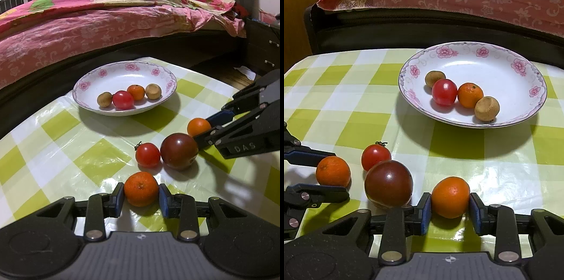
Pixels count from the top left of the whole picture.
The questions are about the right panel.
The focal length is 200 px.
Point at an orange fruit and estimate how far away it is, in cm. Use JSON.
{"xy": [451, 197], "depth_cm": 13.2}
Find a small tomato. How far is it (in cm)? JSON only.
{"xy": [376, 157], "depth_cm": 17.3}
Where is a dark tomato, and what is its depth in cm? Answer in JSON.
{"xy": [389, 183], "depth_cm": 14.2}
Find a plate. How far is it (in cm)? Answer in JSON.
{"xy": [541, 81], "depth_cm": 22.6}
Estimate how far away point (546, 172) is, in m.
0.188
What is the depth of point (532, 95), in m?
0.230
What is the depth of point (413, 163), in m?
0.195
